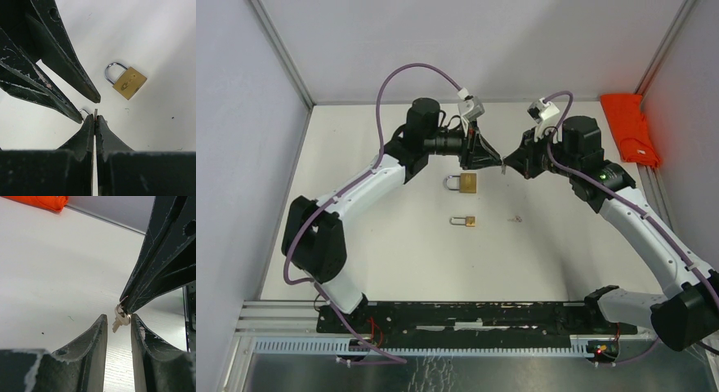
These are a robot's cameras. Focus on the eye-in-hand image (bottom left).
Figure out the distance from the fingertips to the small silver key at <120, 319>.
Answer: 1.0 centimetres
